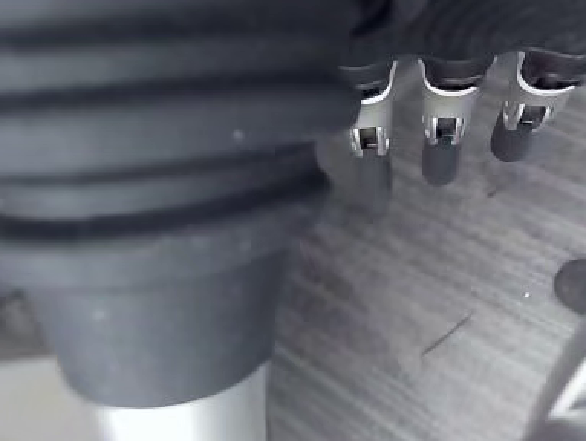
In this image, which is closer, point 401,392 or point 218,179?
point 218,179

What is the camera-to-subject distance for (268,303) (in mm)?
90

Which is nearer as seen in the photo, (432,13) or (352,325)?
(432,13)

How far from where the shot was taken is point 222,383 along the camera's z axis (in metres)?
0.091

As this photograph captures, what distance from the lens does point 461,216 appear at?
1.866ft

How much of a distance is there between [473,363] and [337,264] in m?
0.220

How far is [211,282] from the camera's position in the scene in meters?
0.079

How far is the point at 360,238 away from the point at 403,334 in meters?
0.141

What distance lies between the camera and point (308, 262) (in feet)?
2.153

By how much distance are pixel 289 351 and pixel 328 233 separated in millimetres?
179

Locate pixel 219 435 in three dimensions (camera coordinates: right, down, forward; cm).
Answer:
(-1.5, 4.5, 9.6)

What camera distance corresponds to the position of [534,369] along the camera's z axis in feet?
1.679

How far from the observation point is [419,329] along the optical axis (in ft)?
1.895

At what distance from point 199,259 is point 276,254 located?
0.63 inches

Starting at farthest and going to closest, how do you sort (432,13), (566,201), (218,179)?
(566,201)
(432,13)
(218,179)

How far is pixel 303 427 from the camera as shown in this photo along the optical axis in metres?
0.635

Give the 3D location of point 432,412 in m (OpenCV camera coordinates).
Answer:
(0.178, 0.246, 0.559)

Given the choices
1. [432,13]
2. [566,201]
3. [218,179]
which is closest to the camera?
[218,179]

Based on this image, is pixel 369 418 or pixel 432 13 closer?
pixel 432 13

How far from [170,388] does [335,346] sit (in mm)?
564

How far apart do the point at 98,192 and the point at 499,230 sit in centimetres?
55.7

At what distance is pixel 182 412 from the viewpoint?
9.0cm

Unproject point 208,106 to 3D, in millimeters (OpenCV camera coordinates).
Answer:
(-10, -14, 62)
